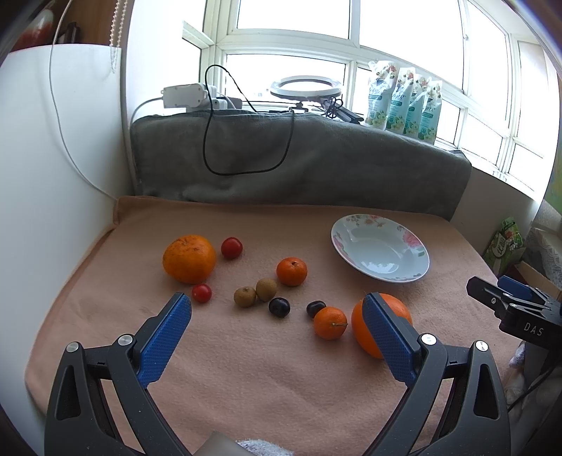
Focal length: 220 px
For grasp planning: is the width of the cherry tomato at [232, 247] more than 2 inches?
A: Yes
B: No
B
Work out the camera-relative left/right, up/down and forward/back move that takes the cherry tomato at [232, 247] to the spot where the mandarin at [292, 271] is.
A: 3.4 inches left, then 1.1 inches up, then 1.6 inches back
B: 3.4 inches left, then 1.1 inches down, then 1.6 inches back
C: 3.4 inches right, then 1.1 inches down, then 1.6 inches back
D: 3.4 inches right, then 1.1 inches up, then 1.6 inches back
C
